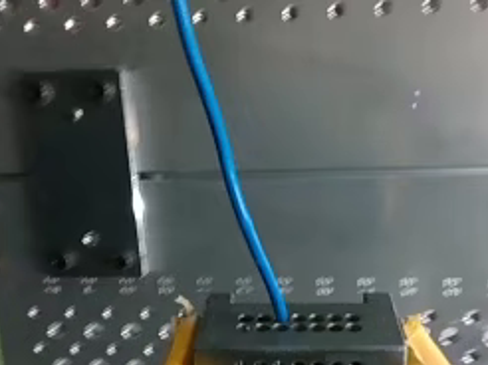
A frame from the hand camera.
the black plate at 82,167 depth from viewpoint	0.285 m
